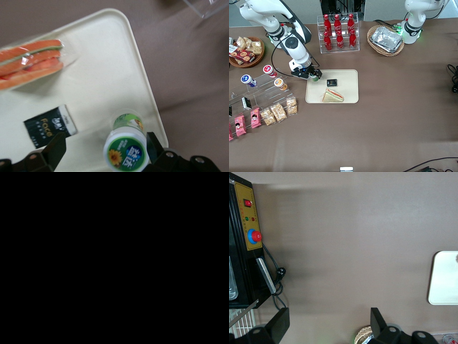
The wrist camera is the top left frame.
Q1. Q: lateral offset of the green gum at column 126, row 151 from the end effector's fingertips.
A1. right by 21 mm

